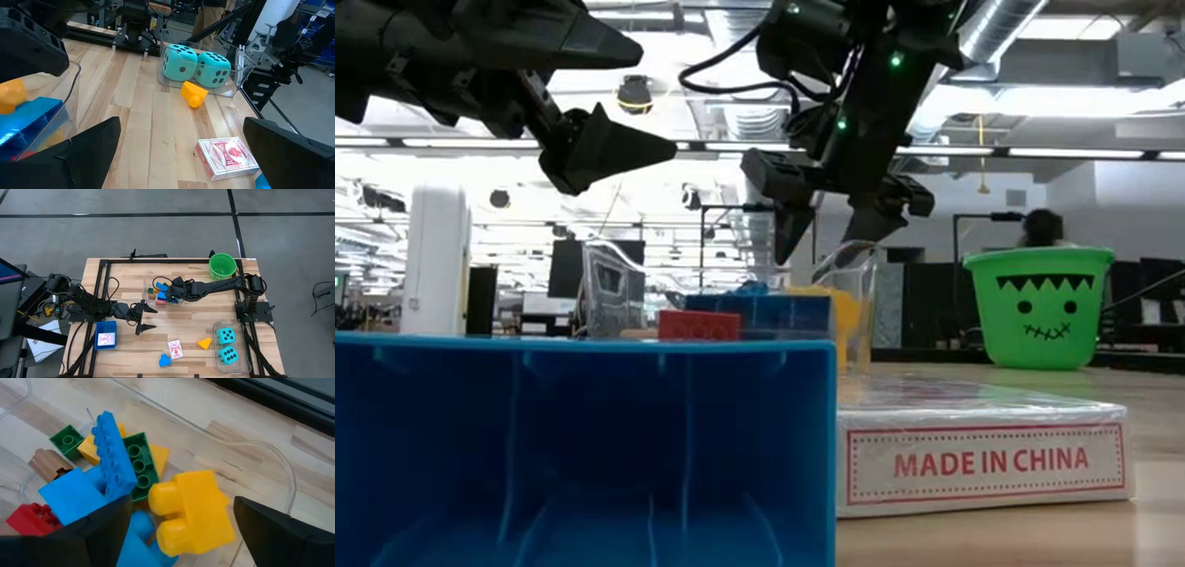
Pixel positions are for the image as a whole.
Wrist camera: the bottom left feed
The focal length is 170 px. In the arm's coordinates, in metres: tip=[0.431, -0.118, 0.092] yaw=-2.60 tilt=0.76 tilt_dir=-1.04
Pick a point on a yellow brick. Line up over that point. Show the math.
Yellow brick: pixel (191, 508)
Where the gripper would land: (179, 512)
Gap right in the picture ≈ 0.010 m
Gap up in the picture ≈ 0.002 m
Picture right, in the arm's axes = (cos(yaw), sin(yaw)) = (cos(-2.60), sin(-2.60)) = (-0.857, -0.516)
Picture up, in the arm's axes = (-sin(yaw), cos(yaw)) = (0.516, -0.857)
Move = gap right × picture right + gap up × picture up = 0.010 × (-0.857, -0.516) + 0.002 × (0.516, -0.857) = (-0.008, -0.007) m
Target = tip + move = (0.431, -0.118) + (-0.008, -0.007) = (0.423, -0.125) m
Length of the move = √((-0.008)² + (-0.007)²) = 0.011 m
Lined up before moving (within 0.02 m)? 0.011 < 0.02, so yes
